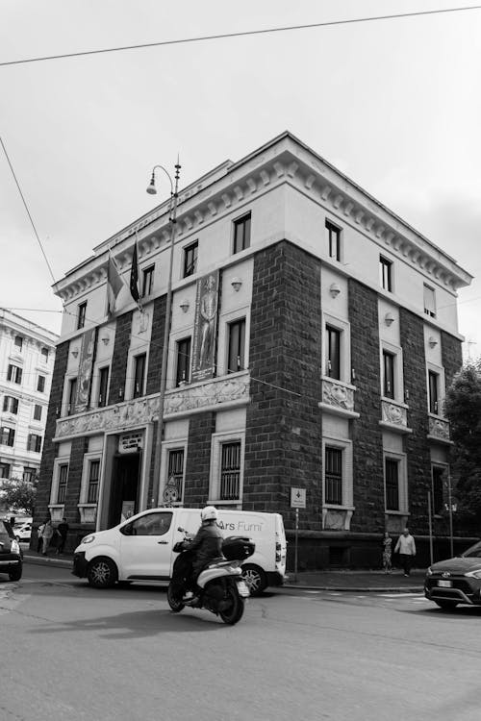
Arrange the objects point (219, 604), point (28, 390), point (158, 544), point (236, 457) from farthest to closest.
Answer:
point (28, 390)
point (236, 457)
point (158, 544)
point (219, 604)

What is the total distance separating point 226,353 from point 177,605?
13214mm

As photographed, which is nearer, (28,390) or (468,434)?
(468,434)

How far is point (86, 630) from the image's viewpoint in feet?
25.0

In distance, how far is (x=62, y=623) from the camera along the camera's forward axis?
26.5 feet

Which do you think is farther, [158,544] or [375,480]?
[375,480]

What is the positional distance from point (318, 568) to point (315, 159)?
13485 mm

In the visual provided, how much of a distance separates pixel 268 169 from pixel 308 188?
155cm

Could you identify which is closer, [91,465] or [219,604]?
[219,604]

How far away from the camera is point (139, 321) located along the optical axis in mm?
27047

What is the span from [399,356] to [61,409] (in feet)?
53.9

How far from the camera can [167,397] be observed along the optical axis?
2377cm

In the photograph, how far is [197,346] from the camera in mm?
22891

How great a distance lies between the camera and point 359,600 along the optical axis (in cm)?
1365

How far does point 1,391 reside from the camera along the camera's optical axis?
58531 mm

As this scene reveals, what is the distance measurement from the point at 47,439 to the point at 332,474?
1642 cm

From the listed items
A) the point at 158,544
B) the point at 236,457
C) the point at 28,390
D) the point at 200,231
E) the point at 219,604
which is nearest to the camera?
the point at 219,604

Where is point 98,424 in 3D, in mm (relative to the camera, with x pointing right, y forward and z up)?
(-6086, 27516, -2744)

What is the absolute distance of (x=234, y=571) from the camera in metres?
8.55

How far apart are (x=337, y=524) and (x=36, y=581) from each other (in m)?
9.70

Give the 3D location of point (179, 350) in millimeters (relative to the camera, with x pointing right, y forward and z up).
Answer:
(-2336, 24531, 386)

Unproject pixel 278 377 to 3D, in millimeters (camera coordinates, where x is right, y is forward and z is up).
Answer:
(1145, 19328, -507)

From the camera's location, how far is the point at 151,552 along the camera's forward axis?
43.1 ft
